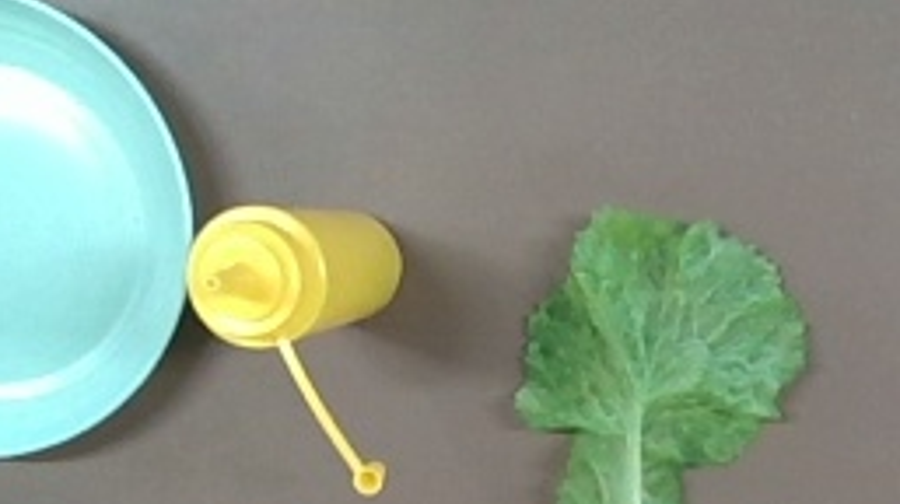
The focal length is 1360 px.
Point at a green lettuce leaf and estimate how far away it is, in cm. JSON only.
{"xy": [670, 341], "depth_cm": 57.7}
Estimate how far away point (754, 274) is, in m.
0.581
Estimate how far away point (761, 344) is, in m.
0.585
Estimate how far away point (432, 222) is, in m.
0.587
